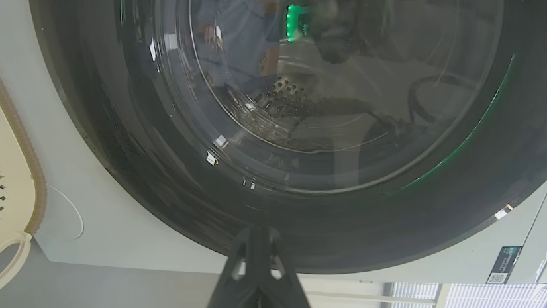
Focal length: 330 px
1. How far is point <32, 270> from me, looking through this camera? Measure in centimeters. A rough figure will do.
46cm
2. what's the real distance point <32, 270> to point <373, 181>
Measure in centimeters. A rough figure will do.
51cm
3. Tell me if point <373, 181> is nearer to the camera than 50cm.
yes
